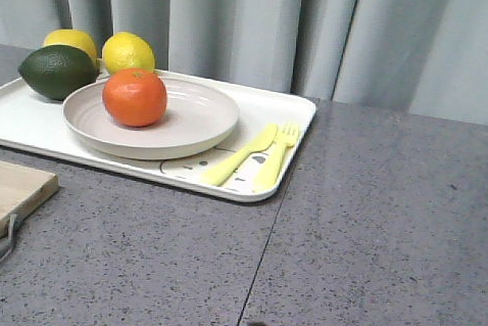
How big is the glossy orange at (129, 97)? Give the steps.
Actual size ≈ 7.1 cm
Endpoints: (102, 97), (166, 97)
Size in the image = 166 - 102 = 64 px
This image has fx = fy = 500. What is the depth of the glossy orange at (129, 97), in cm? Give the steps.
Distance from the camera = focal length * actual size / size in the image = 500 * 7.1 / 64 = 55.5 cm
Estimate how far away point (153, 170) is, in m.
0.52
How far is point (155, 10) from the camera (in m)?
0.75
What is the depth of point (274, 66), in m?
0.71
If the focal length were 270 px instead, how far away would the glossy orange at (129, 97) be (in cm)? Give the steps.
Distance from the camera = focal length * actual size / size in the image = 270 * 7.1 / 64 = 30.0 cm
